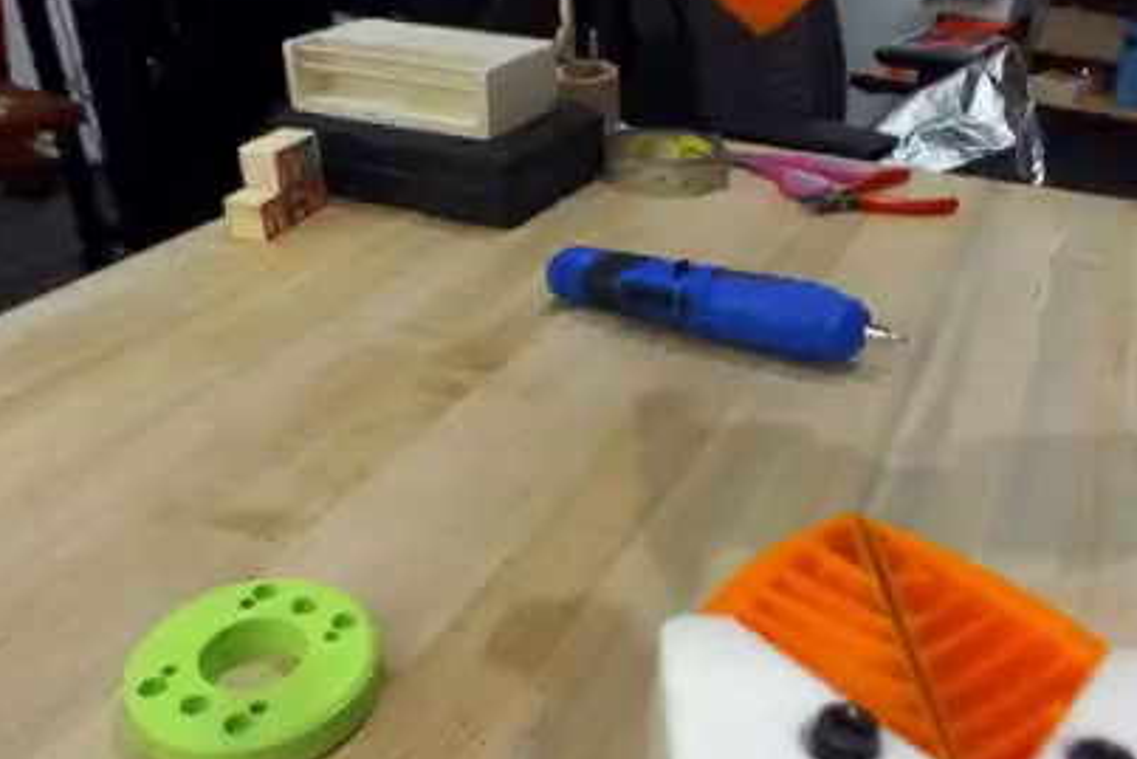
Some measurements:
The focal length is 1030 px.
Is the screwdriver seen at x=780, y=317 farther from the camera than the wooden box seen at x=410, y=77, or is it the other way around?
The wooden box.
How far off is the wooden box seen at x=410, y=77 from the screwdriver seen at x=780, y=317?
Approx. 37.9 centimetres.
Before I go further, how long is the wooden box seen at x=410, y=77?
Approx. 21.6 centimetres.
